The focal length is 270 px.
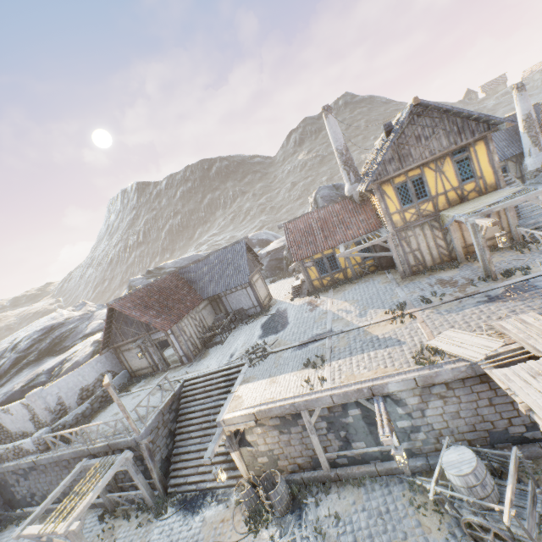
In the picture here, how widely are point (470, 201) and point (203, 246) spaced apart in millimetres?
67573

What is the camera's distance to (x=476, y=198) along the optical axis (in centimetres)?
1406

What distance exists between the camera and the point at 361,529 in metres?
8.47

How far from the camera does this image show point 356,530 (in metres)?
8.51

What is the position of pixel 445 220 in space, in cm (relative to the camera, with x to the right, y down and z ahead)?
(929, -269, 1447)

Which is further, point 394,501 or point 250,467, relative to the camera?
point 250,467

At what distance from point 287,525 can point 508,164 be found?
29595 millimetres

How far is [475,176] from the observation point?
1418 cm

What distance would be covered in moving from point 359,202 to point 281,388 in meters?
14.5

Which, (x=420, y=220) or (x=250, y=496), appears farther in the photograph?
(x=420, y=220)

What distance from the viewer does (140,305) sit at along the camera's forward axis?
1852 cm

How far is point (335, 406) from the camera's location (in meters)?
9.99

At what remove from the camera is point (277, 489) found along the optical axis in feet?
32.0

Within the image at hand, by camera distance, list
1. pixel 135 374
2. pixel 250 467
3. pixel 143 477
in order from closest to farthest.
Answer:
1. pixel 250 467
2. pixel 143 477
3. pixel 135 374

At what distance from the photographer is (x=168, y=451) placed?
1384cm

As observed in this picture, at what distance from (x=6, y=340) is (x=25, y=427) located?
21158mm

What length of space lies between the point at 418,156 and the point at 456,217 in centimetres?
378

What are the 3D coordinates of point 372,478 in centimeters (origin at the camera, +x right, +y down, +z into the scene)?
(364, 746, 976)

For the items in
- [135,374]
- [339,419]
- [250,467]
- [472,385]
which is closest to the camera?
[472,385]

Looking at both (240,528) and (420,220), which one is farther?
(420,220)

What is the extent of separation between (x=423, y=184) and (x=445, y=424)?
38.5ft

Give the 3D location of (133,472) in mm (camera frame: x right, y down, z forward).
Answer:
(-6225, 9136, 12258)

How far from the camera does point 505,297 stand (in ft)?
35.0
